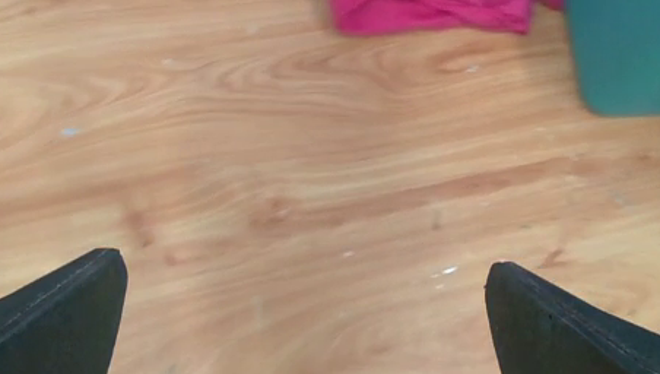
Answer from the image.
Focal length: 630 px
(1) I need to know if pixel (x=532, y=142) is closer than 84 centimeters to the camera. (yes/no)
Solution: yes
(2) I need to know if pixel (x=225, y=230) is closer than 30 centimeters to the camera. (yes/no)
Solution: no
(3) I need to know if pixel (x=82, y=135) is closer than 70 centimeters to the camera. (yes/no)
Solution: yes
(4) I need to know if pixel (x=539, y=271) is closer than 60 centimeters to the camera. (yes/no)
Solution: yes
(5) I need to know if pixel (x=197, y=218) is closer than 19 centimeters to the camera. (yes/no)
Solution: no
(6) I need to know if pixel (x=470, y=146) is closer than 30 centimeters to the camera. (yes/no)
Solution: no
